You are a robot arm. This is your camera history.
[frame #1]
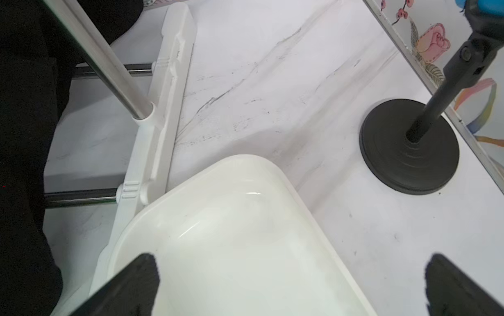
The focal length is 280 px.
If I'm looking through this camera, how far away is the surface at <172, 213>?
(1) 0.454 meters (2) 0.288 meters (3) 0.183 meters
2

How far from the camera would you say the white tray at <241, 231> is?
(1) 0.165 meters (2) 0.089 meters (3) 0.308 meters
3

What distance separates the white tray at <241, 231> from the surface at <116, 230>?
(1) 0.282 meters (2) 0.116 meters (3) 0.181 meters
2

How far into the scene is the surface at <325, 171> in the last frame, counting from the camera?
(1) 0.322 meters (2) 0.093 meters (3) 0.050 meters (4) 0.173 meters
1

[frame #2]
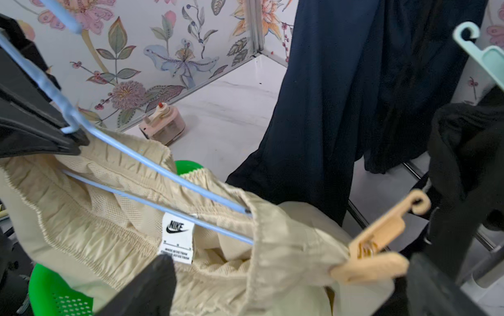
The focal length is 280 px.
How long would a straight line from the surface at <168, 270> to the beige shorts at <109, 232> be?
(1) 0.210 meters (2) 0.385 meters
1

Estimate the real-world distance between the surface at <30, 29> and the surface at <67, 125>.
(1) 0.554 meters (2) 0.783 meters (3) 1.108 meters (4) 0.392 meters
1

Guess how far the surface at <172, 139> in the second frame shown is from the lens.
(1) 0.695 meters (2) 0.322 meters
1

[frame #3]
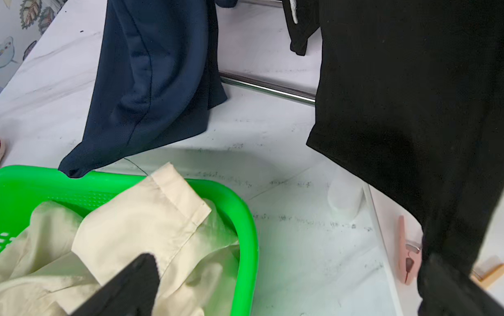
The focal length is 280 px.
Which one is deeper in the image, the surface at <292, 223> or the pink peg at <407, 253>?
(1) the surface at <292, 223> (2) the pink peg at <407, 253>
1

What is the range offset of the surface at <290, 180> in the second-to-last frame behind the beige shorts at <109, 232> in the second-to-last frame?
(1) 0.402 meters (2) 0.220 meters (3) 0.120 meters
3

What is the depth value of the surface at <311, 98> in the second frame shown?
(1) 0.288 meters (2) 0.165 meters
1

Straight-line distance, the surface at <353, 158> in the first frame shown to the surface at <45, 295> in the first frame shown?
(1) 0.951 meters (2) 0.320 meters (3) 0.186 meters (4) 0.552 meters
2

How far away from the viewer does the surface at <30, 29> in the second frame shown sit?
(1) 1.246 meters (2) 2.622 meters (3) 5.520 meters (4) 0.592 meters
4

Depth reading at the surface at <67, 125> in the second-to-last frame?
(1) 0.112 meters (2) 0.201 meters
2

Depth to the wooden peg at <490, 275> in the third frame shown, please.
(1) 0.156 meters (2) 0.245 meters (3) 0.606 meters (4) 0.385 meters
2

